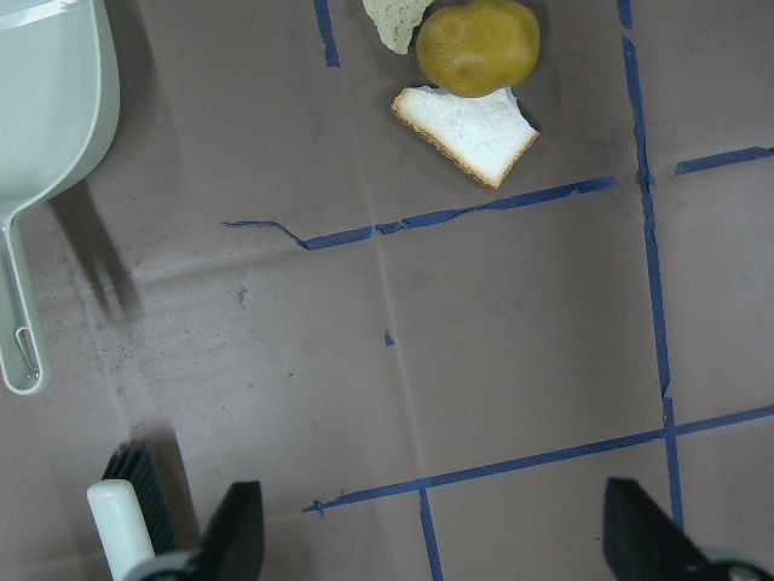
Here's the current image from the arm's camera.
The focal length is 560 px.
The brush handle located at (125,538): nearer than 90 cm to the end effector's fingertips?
yes

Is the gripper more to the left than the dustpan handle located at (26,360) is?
no

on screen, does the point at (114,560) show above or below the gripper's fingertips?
below

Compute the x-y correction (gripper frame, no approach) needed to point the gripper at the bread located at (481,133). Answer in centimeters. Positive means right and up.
6.1, 15.0

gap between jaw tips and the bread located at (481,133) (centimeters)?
34.9

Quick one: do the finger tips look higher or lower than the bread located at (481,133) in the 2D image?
lower

